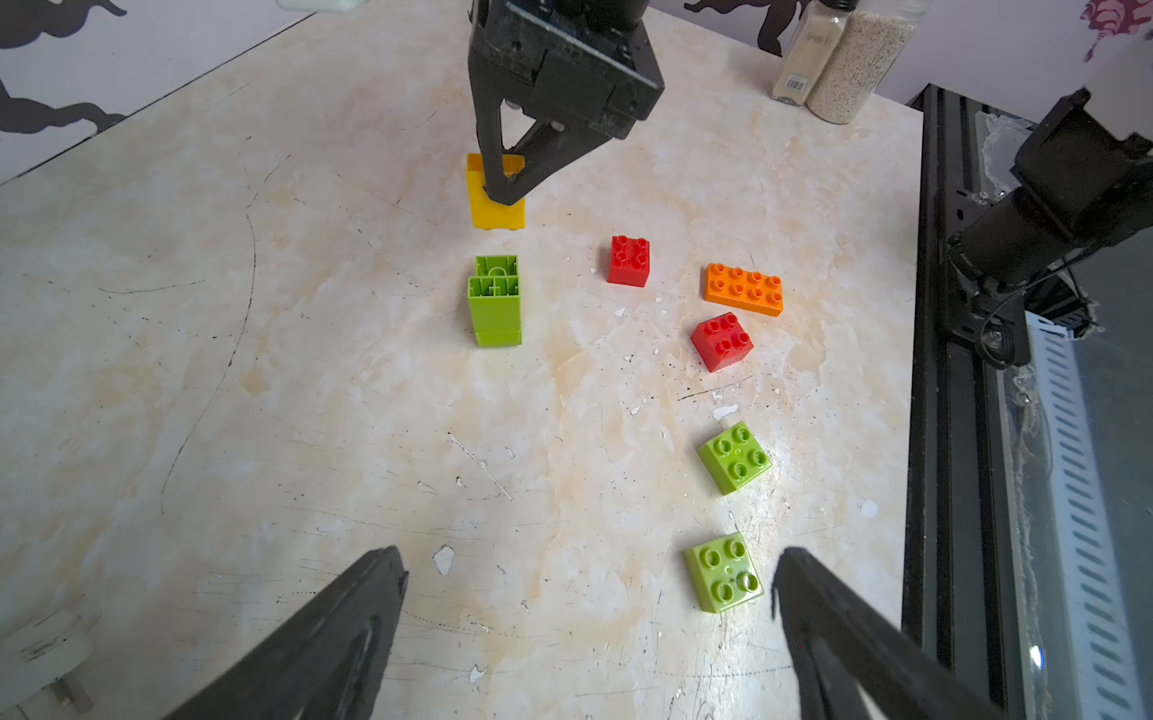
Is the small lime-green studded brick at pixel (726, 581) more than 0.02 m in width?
yes
